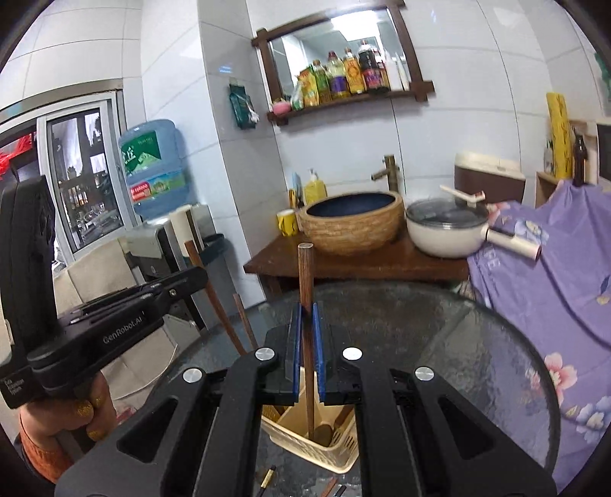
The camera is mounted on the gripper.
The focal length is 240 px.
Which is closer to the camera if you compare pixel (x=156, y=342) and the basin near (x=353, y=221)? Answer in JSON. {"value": "basin near (x=353, y=221)"}
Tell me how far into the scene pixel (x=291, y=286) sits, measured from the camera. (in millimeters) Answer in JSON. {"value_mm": 928}
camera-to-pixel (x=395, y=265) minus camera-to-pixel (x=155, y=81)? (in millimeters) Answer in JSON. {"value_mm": -99}
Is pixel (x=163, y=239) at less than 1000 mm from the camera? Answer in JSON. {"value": true}
